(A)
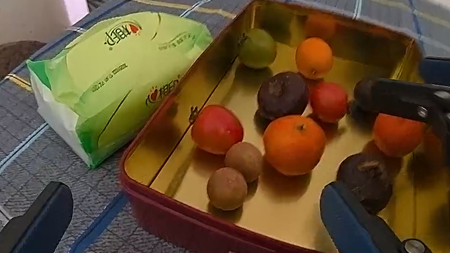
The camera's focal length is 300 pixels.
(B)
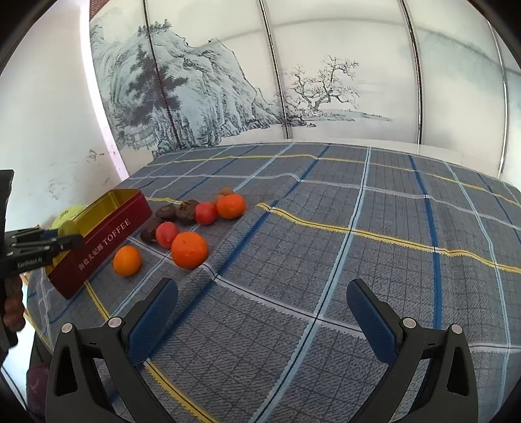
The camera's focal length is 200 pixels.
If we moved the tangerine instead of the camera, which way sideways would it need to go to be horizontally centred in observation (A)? left
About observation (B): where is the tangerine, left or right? left
